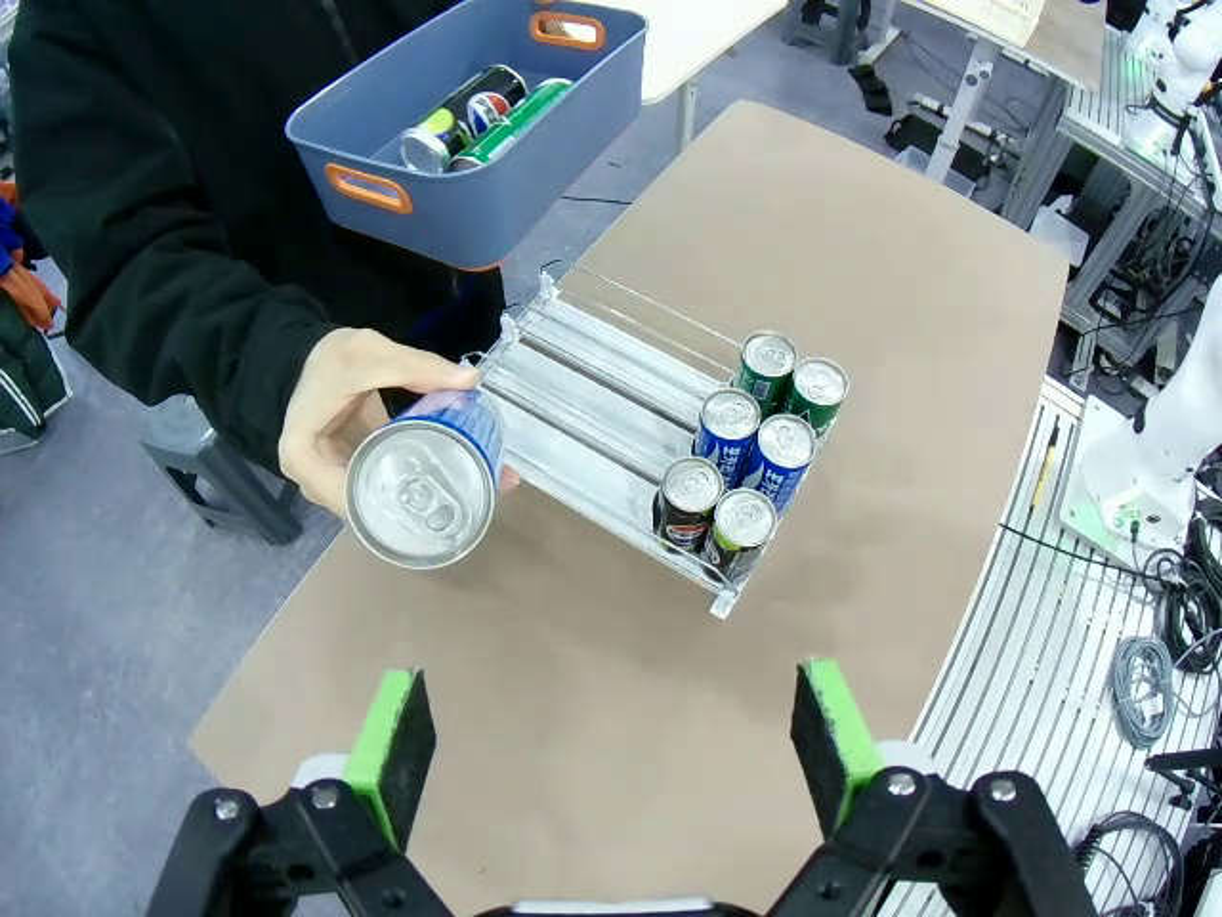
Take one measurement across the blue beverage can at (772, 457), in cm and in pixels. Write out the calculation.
Real size ≈ 4.7 cm
Endpoints: (754, 450), (806, 471)
Apparent size = √((806 − 754)² + (471 − 450)²) = 56 px
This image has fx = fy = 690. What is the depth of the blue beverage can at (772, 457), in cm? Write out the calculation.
Distance from the camera = focal length × real size / apparent size = 690 × 4.7 / 56 = 57.9 cm
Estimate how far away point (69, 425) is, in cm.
176.4
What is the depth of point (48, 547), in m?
1.57
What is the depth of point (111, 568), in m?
1.56
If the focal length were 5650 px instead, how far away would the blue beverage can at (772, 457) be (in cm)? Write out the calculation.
Distance from the camera = focal length × real size / apparent size = 5650 × 4.7 / 56 = 474.2 cm
